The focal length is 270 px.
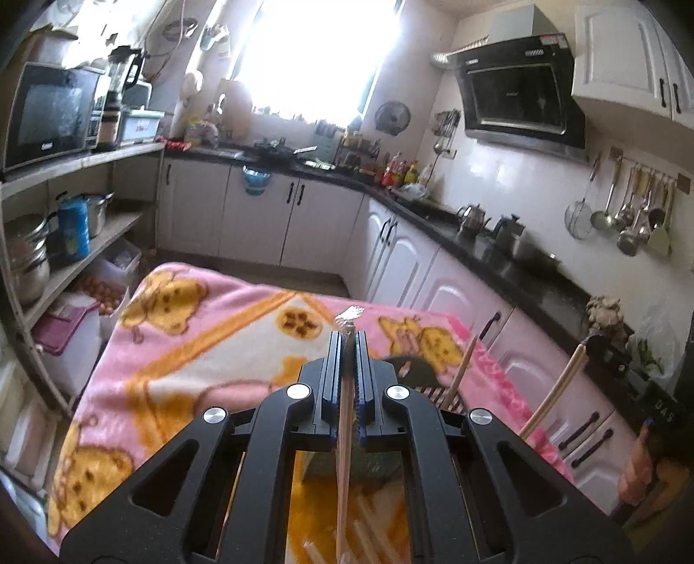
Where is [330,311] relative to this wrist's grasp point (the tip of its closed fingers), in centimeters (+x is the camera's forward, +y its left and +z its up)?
(44.7, 3.4, -4.0)

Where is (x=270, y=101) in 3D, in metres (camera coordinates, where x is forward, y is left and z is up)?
(1.683, 0.583, 1.348)

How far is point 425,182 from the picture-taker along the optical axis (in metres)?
1.764

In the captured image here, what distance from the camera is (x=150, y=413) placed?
0.769 feet

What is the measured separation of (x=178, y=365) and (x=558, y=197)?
1.432 metres

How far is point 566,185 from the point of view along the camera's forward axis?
85.1cm

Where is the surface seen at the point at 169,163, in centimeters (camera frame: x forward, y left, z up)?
(117.5, 100.3, 64.4)

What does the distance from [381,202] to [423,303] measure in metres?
0.652

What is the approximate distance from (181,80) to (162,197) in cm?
80.8

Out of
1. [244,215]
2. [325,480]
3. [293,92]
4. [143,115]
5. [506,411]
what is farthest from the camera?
[293,92]

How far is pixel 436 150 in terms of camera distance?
1808 mm

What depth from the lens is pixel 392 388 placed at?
3.08 inches

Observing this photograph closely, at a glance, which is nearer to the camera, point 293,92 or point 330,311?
point 330,311

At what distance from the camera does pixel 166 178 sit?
47.66 inches

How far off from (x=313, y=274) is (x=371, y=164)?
0.965 metres

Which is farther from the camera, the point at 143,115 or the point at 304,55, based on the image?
the point at 304,55

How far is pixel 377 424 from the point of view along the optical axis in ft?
0.225

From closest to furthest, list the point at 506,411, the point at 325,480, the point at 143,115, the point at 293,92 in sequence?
the point at 325,480
the point at 506,411
the point at 143,115
the point at 293,92

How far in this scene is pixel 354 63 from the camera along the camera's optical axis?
1.681m

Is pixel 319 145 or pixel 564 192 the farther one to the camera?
pixel 319 145

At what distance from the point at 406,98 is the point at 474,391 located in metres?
2.193

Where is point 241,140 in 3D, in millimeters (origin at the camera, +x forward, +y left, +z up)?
(1667, 769, 998)

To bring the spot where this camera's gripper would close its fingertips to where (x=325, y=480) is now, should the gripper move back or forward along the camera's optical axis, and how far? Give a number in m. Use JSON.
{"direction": "forward", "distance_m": 0.115}

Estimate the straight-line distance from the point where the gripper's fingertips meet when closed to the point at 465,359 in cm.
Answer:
21.7

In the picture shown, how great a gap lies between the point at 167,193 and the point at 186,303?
122.7cm

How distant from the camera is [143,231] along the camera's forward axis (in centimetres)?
123.2

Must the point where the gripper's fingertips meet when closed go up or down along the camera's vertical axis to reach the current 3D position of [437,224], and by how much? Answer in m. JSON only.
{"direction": "up", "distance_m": 0.248}
